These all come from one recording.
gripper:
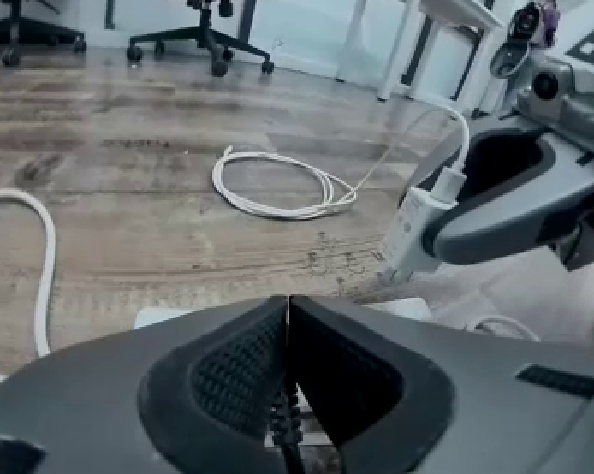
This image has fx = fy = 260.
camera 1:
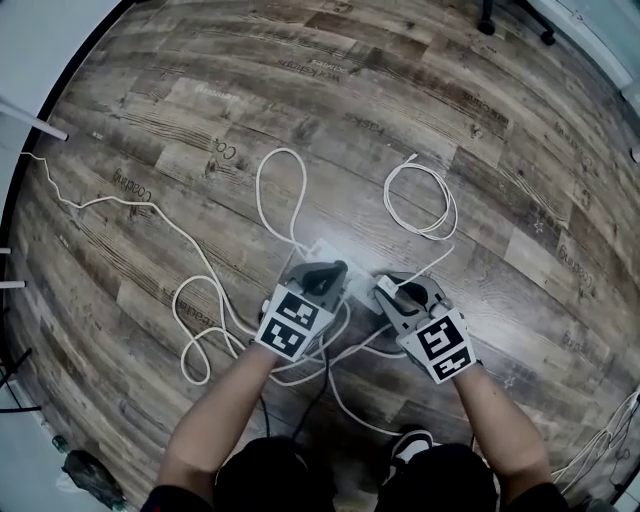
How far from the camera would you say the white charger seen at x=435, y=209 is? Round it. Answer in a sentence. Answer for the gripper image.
The camera depth at the white charger seen at x=435, y=209 is 0.13 m.
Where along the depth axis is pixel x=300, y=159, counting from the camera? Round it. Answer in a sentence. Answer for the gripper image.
Pixel x=300, y=159 lies at roughly 0.43 m from the camera.
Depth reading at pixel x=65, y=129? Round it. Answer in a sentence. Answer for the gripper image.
In camera coordinates, pixel x=65, y=129 has a depth of 0.32 m.
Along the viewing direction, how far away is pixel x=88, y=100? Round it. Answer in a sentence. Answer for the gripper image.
Pixel x=88, y=100 is at a depth of 0.42 m.
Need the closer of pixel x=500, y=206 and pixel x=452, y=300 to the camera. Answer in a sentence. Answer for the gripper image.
From the camera's viewpoint, the closer of pixel x=500, y=206 and pixel x=452, y=300 is pixel x=500, y=206.
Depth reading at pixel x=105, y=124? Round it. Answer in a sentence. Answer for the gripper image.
The distance between the camera and pixel x=105, y=124 comes out to 0.36 m.
